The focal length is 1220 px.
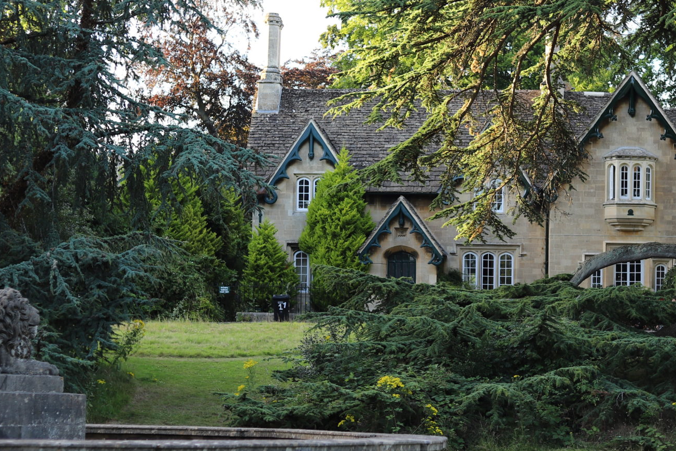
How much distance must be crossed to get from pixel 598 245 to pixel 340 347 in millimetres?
22341

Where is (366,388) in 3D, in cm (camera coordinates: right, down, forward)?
(51, 283, 2151)

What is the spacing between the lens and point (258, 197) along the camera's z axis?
4251 cm

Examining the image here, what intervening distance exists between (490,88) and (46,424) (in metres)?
19.1

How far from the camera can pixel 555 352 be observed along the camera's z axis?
24.2 metres

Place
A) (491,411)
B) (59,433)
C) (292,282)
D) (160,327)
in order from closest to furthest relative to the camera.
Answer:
(59,433)
(491,411)
(160,327)
(292,282)

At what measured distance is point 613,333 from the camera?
79.9 feet

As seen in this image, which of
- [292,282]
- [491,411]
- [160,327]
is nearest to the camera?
[491,411]

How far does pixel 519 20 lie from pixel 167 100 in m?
23.5

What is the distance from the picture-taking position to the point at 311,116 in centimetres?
4771

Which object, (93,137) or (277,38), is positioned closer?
(93,137)

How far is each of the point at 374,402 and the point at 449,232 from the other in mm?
24016

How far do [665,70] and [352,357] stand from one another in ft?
36.9

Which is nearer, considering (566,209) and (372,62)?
(372,62)

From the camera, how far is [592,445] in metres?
22.7

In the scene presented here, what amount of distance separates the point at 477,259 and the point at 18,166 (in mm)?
24005

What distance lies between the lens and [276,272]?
4369 cm

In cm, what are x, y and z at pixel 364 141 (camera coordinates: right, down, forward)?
(102, -325, 4734)

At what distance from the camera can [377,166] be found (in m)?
25.7

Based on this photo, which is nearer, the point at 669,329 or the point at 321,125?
the point at 669,329

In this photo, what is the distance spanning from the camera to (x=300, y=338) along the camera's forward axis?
34154 mm

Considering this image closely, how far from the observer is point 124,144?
77.9 feet

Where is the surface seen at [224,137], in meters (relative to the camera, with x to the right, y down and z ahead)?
(-4.58, -3.61, 50.20)
